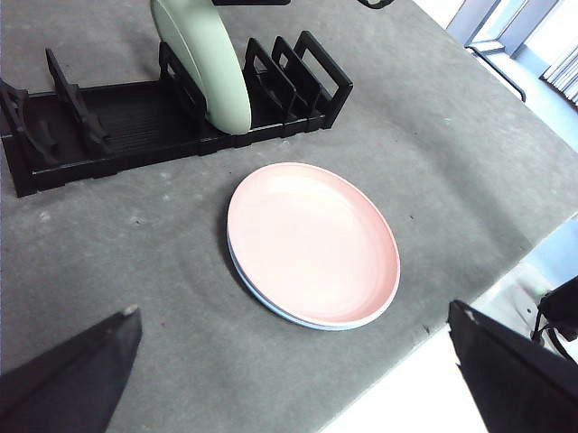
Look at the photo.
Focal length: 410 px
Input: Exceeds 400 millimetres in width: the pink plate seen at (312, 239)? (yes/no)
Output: no
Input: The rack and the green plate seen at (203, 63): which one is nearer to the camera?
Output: the green plate
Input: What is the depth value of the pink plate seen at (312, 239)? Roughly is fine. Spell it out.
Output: four hundred sixty-eight millimetres
